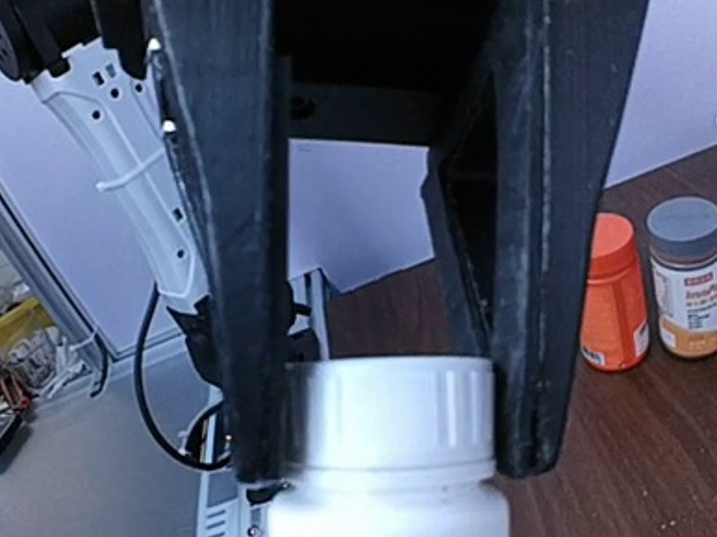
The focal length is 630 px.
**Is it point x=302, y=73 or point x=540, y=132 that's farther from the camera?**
point x=302, y=73

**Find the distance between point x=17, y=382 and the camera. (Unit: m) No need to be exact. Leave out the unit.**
0.77

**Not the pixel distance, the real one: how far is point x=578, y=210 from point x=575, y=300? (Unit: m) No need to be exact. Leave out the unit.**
0.01

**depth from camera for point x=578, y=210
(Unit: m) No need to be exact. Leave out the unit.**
0.08

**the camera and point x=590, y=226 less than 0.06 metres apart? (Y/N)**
N.

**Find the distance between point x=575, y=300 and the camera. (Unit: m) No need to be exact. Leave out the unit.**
0.08

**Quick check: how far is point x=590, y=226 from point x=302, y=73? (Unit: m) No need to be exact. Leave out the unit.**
0.07

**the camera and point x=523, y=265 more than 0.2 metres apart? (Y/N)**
N.

